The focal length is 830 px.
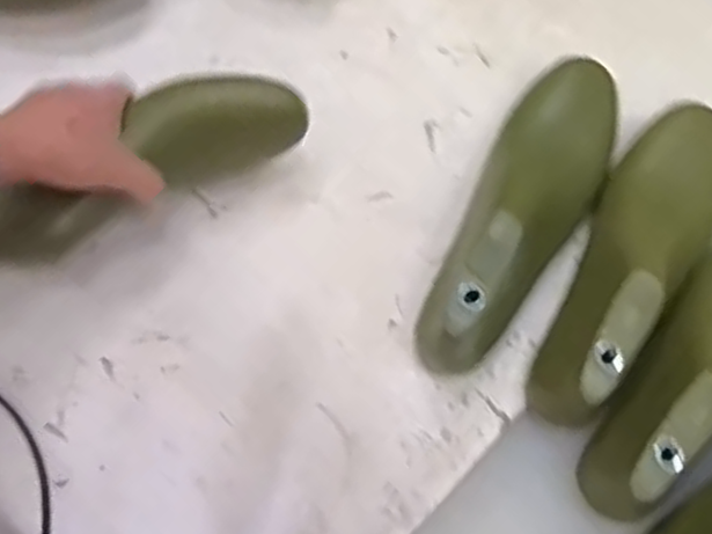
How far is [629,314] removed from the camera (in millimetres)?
488

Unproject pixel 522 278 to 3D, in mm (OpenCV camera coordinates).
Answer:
(111, 7, 552)

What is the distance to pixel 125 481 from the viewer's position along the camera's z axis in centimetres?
54.0

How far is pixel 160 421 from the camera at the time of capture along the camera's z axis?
553mm

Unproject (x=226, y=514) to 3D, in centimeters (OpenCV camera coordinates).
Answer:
(-8.2, 15.6, 53.4)

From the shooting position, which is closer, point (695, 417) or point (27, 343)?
point (695, 417)

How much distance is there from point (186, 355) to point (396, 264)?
0.156 m

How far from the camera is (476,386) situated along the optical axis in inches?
22.26

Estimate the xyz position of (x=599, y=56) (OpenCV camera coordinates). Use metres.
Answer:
(0.192, -0.167, 0.643)

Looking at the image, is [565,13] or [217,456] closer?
[217,456]

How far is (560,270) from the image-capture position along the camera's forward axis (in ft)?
1.912

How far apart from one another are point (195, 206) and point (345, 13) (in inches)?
7.83

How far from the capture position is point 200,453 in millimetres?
546

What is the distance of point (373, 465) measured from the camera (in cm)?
54.5

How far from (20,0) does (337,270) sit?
0.324 m

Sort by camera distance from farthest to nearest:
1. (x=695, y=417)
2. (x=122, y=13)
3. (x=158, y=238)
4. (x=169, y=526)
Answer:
1. (x=122, y=13)
2. (x=158, y=238)
3. (x=169, y=526)
4. (x=695, y=417)

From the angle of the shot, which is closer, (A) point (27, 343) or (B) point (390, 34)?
(A) point (27, 343)

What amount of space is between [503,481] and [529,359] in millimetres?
82

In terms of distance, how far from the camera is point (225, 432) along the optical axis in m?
0.549

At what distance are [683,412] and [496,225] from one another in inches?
6.02

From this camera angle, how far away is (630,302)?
0.488 m

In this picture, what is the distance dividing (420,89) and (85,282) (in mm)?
286

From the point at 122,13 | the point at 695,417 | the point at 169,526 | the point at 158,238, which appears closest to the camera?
the point at 695,417
